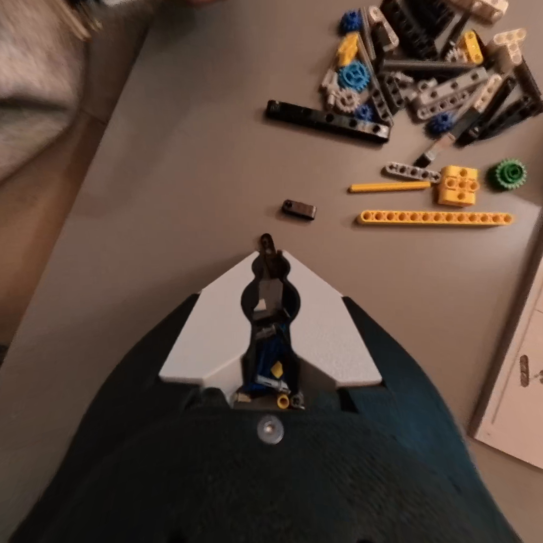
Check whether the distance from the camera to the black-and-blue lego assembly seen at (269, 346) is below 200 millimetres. Yes
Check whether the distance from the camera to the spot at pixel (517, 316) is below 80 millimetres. No
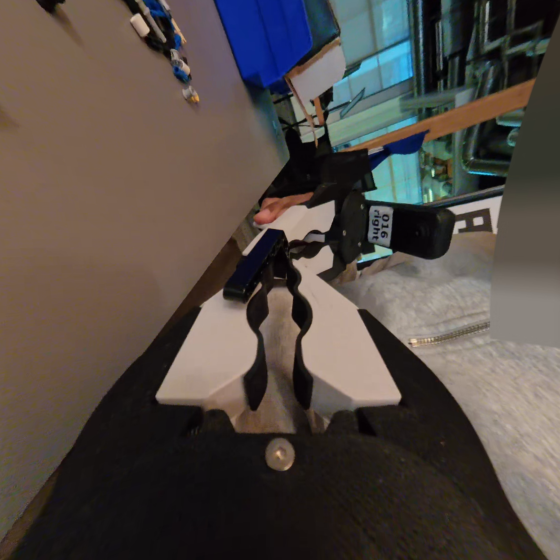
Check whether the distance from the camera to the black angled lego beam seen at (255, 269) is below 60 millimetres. No
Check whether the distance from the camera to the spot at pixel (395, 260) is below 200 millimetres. No
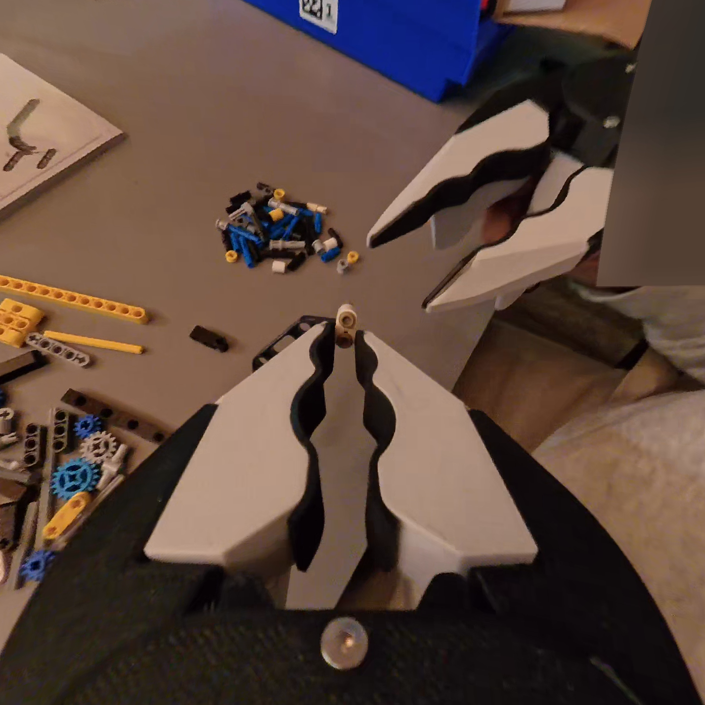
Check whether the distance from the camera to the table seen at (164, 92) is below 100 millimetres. No
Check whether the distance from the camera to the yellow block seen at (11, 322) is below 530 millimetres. Yes
